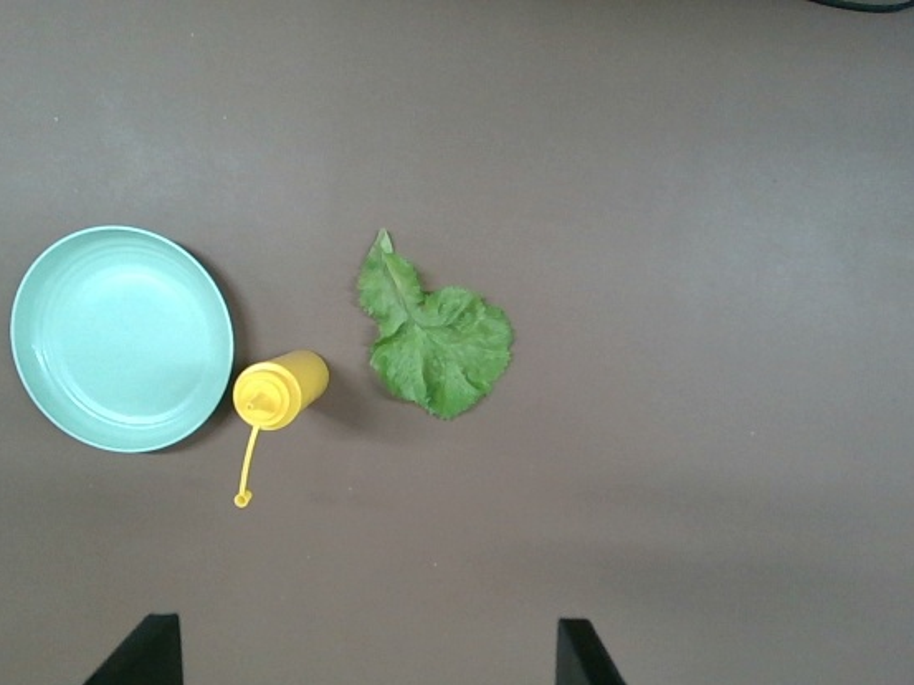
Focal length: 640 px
### I need the green lettuce leaf at the yellow squeeze bottle. Do I move it left or right in the picture?
Options: left | right
left

### Does the mint green plate at (x=123, y=341) span less than 30 cm in width?
Options: Yes | No
Yes

### Which side of the yellow squeeze bottle is the mint green plate at (x=123, y=341) on in the image, left or right?
Options: left | right
left

